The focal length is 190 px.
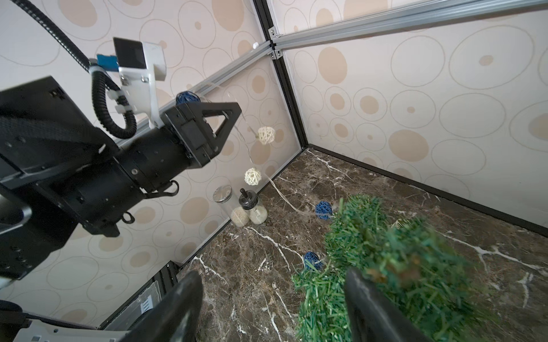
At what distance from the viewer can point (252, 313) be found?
49.9 cm

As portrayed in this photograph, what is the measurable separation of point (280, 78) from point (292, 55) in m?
0.097

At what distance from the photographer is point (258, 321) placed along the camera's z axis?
48.2cm

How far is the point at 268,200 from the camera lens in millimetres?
750

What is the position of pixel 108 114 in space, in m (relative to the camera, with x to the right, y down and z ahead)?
(-0.156, -0.048, 0.181)

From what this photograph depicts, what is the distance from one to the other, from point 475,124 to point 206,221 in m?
0.837

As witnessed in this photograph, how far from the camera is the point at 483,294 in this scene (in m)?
0.373

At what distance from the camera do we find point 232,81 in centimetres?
65.2

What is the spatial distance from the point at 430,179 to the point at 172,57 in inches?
31.98

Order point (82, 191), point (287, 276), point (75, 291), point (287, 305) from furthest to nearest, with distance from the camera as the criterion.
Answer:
point (75, 291), point (287, 276), point (287, 305), point (82, 191)

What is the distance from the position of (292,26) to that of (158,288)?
91.9cm

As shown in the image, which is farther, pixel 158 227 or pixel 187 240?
pixel 187 240

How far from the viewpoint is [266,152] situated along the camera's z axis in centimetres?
84.1

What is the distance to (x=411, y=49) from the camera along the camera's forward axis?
1.364ft

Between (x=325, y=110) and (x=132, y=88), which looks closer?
(x=132, y=88)

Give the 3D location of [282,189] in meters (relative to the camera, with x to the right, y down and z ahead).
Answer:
(0.039, 0.074, 0.759)

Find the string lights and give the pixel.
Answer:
(252, 176)

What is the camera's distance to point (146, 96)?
8.40 inches
